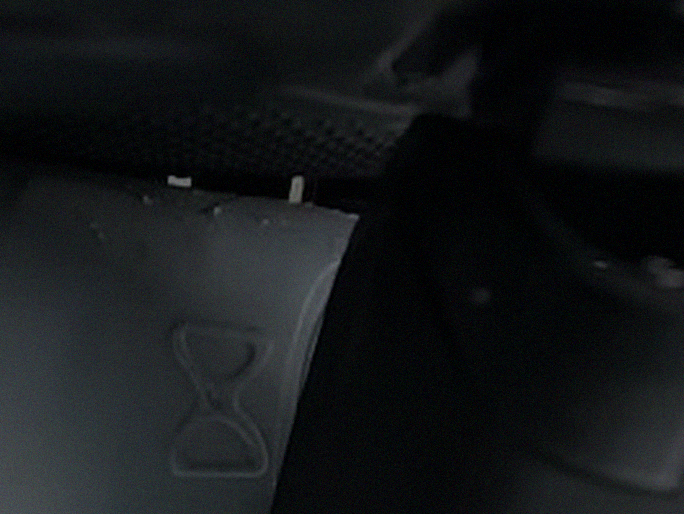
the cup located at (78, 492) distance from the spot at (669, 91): 6.3 cm.
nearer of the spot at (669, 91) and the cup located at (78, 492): The spot at (669, 91).
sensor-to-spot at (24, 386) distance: 7.7 cm.
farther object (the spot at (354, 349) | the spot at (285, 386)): The spot at (285, 386).
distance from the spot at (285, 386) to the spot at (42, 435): 2.7 cm.
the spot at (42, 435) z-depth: 7.7 cm.
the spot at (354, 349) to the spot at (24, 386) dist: 3.8 cm.
